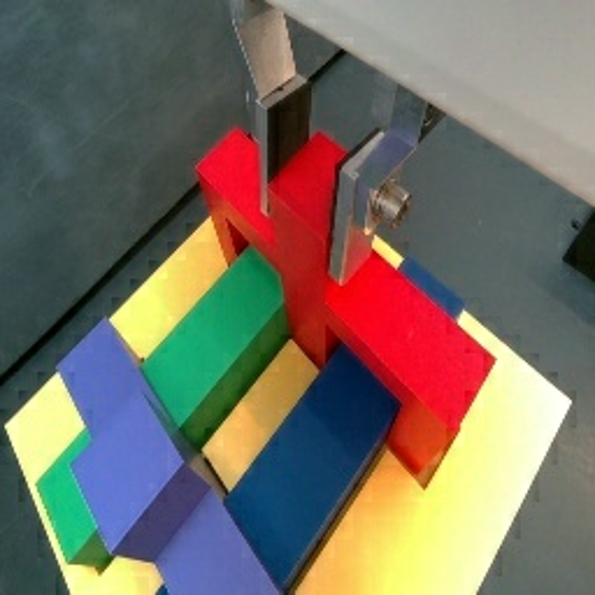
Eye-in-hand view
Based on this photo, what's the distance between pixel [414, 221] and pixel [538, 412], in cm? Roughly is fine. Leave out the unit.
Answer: 16
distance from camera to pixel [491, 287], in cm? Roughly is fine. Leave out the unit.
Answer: 28
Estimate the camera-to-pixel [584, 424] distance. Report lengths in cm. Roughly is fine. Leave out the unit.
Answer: 23
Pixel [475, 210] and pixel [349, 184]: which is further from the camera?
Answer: pixel [475, 210]
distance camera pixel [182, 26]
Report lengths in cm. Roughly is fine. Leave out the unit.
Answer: 33
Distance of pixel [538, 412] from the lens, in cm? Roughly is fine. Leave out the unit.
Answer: 19
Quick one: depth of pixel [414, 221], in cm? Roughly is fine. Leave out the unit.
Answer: 31
